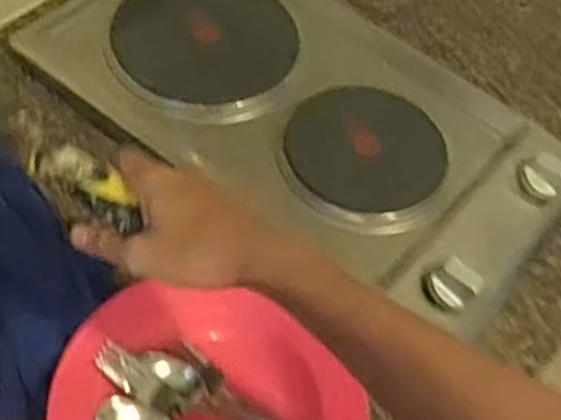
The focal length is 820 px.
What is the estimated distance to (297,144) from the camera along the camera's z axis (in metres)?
0.718

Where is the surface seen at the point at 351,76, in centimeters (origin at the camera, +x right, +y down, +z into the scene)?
(6.8, -12.8, 78.0)

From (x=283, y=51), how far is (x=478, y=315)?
31.8cm

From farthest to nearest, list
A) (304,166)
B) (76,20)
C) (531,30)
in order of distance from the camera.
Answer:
(531,30) → (76,20) → (304,166)

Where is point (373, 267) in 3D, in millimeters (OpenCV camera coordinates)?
(76, 47, 668)

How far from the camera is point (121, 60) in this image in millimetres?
770

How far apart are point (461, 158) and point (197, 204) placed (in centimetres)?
35.2

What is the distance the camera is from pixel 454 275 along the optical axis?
2.090 feet

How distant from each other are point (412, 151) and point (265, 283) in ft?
1.116

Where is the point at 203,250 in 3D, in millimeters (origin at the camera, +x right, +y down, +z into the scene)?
(-42, 22, 447)

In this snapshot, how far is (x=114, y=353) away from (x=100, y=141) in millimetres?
218

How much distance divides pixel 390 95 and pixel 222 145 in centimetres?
17.0

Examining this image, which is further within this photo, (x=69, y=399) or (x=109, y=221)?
(x=69, y=399)

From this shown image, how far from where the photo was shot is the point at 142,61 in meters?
0.775

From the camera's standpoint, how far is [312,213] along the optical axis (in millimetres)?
698

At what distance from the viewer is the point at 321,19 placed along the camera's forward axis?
803mm

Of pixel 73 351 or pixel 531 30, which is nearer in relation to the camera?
pixel 73 351

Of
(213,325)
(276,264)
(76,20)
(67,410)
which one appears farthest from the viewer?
(76,20)

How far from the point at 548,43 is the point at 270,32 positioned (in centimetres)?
29.9

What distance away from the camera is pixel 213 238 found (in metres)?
0.445

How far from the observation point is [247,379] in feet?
2.026

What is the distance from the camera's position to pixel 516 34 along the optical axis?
2.855ft

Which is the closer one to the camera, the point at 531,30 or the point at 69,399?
the point at 69,399
